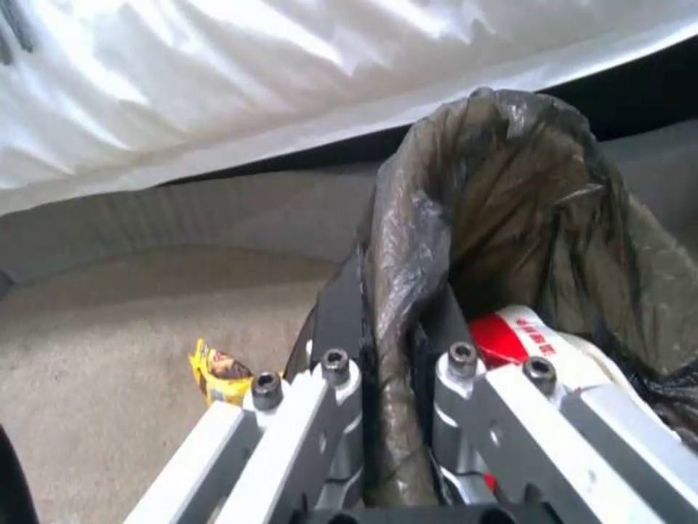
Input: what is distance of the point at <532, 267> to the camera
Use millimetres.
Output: Approx. 215 mm.
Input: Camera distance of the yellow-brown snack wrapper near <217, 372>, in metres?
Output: Approx. 0.618 m.
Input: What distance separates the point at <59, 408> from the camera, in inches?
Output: Approx. 25.5 in.
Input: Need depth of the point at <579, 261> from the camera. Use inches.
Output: Approx. 8.2 in.
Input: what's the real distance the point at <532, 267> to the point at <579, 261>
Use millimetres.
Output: Approx. 26 mm.
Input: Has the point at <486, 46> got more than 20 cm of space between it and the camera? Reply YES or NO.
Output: YES.
